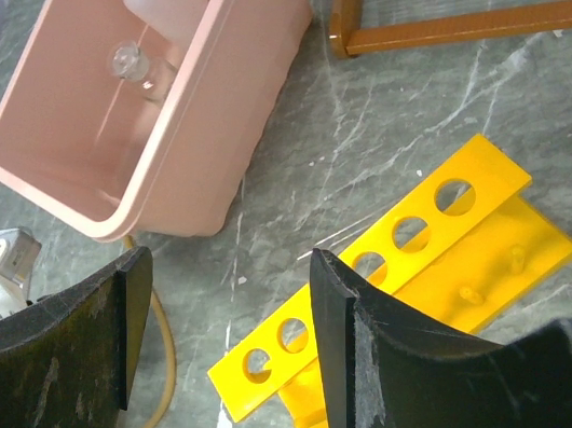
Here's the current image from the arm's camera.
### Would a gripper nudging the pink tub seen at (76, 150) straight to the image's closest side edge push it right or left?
Left

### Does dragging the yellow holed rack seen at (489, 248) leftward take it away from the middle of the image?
No

